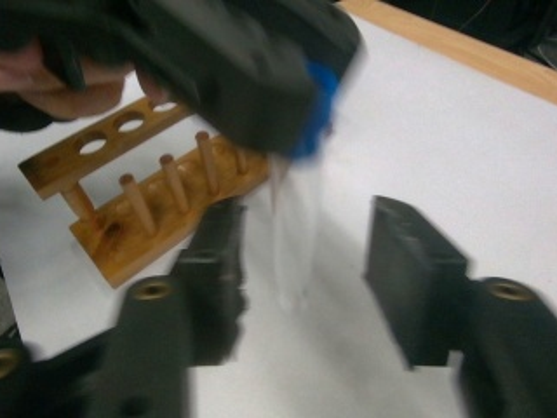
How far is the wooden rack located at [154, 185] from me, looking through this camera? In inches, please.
12.7 inches
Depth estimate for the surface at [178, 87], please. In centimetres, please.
7.9 centimetres
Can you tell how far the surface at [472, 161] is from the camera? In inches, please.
13.3 inches
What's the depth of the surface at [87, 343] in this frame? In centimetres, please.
6.8 centimetres
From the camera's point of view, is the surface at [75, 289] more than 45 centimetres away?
no
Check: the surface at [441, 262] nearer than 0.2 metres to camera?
yes
